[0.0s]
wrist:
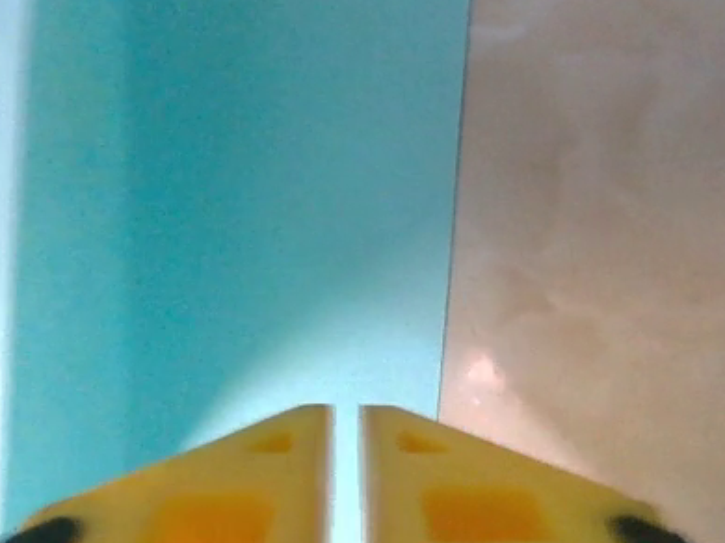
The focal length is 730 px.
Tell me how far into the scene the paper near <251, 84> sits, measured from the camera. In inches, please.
4.9 inches

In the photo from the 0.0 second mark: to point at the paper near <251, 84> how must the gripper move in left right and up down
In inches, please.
Left by 0.6 inches, up by 1.2 inches

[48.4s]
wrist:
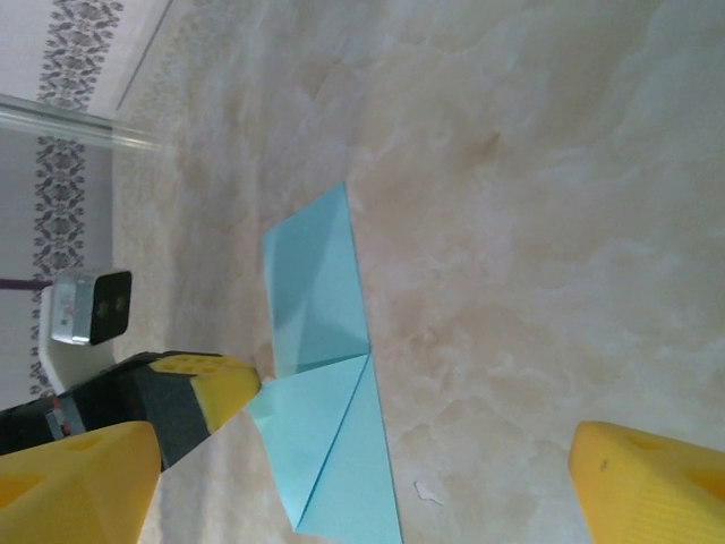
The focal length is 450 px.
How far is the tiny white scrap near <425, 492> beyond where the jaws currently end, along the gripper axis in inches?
2.7 inches

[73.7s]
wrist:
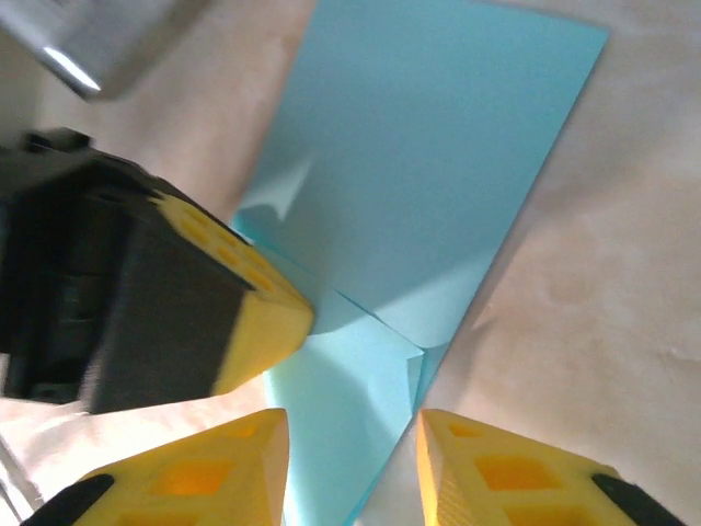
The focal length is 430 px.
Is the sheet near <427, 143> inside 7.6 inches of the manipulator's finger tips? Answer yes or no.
Yes

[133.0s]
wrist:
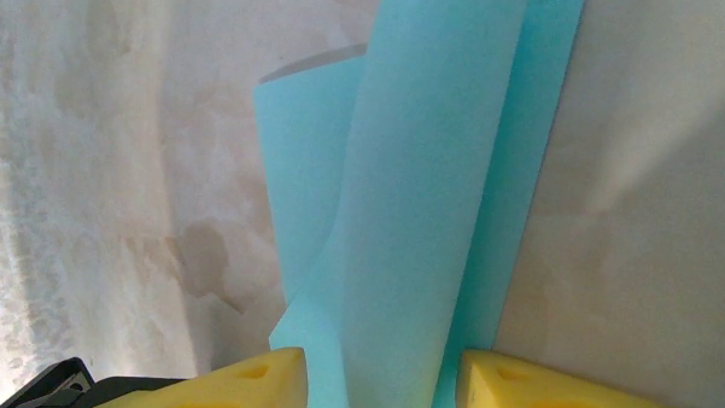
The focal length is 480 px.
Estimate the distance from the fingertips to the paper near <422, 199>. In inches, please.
1.5 inches

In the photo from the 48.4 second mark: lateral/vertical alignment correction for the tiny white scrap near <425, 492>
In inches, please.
Right by 1.1 inches, down by 4.1 inches

